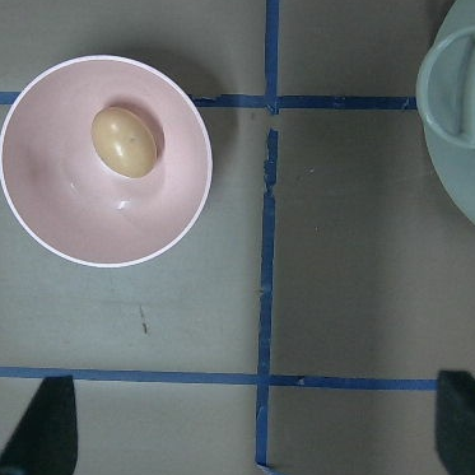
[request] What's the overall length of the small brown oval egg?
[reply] 2.3 inches
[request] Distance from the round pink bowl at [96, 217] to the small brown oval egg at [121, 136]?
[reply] 2.9 inches
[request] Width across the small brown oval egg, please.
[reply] 1.6 inches
